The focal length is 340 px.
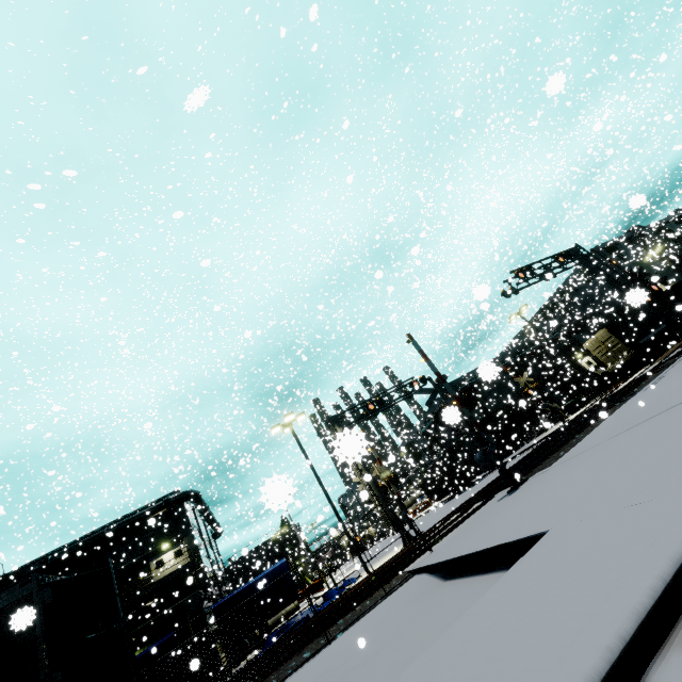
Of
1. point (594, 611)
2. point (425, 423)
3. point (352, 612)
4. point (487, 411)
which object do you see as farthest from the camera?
point (425, 423)

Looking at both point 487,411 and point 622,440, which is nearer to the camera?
point 622,440

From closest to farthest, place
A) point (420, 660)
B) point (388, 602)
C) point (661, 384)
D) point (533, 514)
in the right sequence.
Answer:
point (420, 660), point (533, 514), point (388, 602), point (661, 384)

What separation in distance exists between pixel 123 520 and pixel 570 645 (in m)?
38.1

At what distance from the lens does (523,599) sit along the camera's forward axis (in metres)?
3.87

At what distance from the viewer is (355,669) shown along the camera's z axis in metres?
7.29

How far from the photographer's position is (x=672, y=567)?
8.76 ft

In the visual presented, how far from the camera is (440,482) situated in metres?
41.9

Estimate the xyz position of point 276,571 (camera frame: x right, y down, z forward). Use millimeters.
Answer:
(-3403, 12178, 18000)

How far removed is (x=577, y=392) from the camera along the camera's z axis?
38.4 metres

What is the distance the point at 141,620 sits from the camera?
26484 millimetres

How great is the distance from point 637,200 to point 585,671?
4.21 metres

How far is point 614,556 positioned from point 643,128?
1938cm

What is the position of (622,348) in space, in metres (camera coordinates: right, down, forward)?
(23.27, 0.66, 28.16)

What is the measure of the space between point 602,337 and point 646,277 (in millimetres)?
31589

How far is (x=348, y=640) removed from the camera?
8.69m

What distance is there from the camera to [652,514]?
12.1 feet

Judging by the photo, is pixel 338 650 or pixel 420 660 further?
pixel 338 650

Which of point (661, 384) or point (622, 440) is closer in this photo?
point (622, 440)

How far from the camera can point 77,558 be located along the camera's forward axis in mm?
29641

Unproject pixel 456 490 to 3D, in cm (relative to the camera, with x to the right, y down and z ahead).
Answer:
(1352, 1751, 3988)

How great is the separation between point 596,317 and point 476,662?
66019 millimetres

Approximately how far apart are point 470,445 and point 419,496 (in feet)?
118
